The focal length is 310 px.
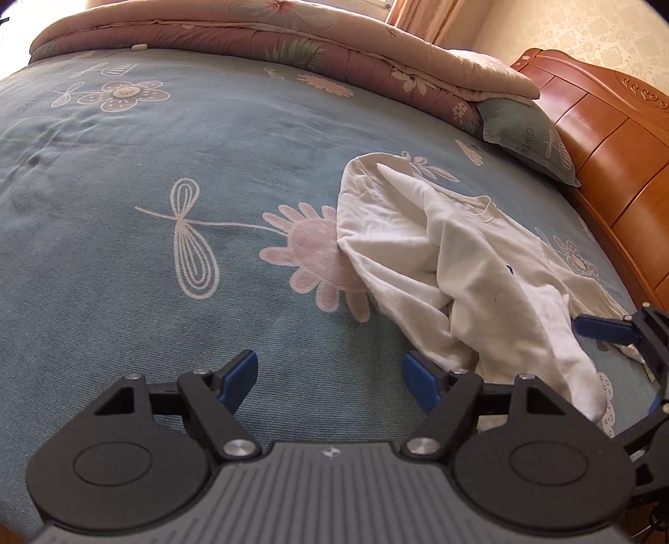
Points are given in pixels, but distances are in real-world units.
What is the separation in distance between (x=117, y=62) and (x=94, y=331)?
0.752 m

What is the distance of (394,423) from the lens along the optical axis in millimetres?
188

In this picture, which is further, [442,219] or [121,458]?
[442,219]

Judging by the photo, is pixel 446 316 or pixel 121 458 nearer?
pixel 121 458

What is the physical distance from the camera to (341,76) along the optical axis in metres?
0.752

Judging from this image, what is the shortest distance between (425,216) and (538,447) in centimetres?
33.5

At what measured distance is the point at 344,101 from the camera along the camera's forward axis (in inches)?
24.08

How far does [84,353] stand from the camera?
14.5cm

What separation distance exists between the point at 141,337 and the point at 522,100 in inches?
46.74

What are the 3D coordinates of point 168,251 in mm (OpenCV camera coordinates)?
(-124, -24, 213)

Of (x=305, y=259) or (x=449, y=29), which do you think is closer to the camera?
(x=305, y=259)

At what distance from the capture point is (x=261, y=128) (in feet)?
1.285

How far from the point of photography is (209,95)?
1.409ft

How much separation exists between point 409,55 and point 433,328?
88.7 cm

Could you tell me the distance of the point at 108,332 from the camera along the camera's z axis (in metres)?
0.160

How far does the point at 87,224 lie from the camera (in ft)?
0.652

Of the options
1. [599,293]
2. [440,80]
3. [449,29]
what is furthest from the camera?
[449,29]

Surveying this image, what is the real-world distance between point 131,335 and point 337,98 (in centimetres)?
63.6

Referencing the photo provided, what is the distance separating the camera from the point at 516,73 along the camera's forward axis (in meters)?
0.752

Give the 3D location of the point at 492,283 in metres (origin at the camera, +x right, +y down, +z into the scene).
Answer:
(0.111, 0.001, 0.194)

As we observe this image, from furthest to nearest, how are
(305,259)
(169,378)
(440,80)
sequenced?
(440,80)
(305,259)
(169,378)

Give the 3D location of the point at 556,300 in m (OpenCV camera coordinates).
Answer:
(0.281, 0.022, 0.315)
